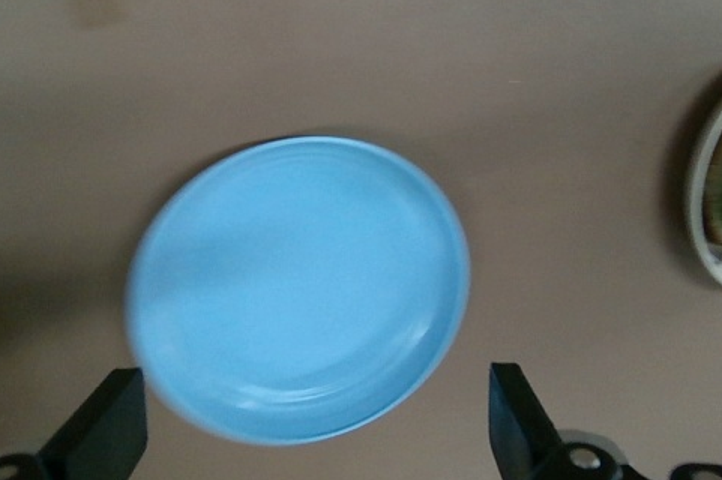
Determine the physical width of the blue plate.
0.21m
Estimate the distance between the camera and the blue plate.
0.36m
